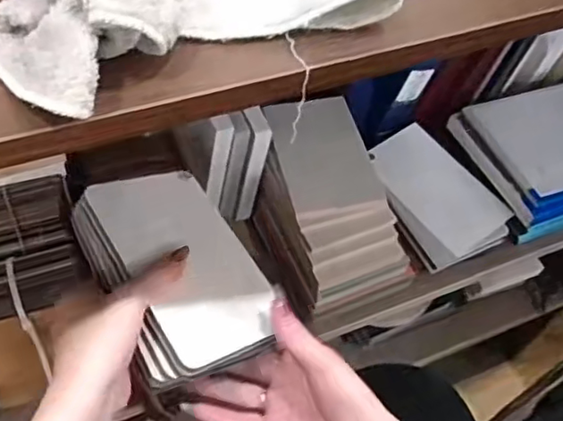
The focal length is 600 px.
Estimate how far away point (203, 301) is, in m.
0.43
